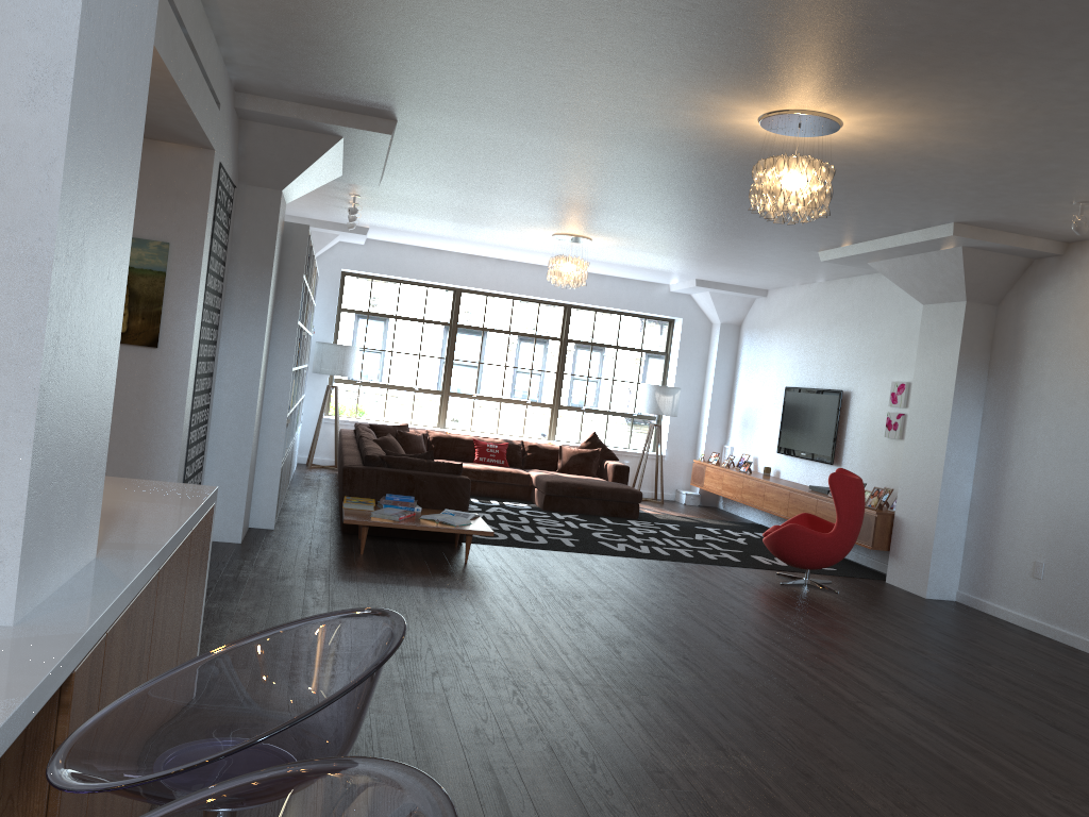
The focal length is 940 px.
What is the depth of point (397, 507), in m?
7.524
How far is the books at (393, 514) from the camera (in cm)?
713.6
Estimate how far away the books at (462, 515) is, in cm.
758.5
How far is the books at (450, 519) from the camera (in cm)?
721.5
